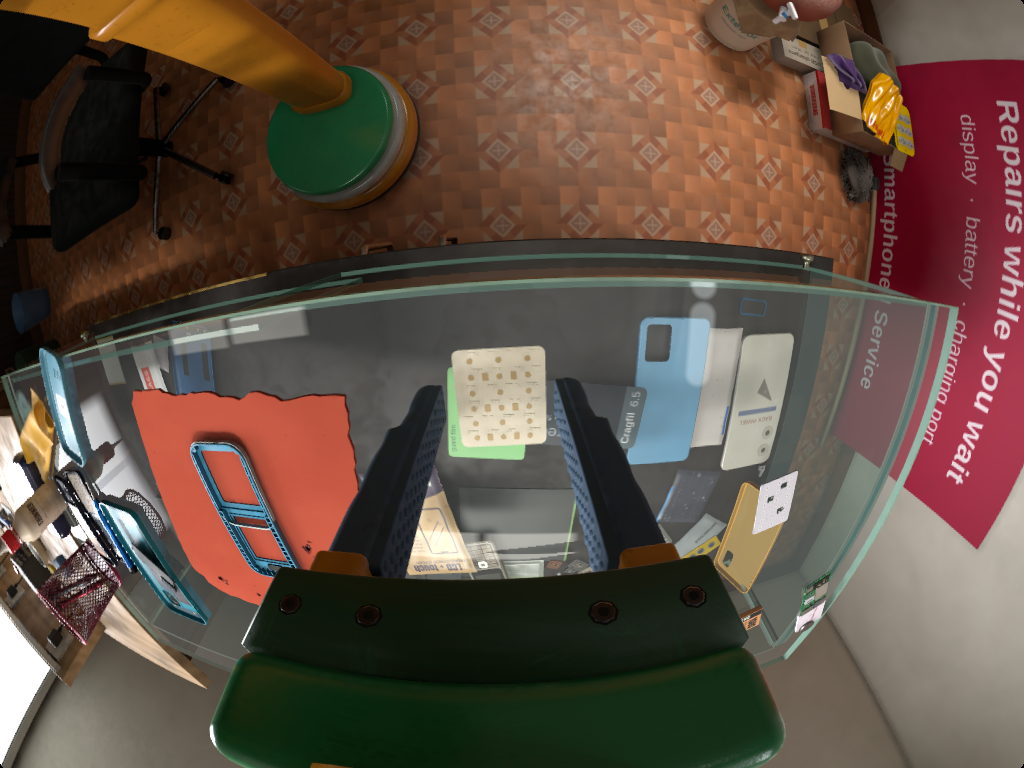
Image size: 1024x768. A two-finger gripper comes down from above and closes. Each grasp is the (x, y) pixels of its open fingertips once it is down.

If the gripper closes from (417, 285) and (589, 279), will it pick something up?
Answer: No

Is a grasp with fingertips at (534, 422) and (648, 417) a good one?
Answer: No

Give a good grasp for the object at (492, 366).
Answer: [[441, 376], [560, 372]]

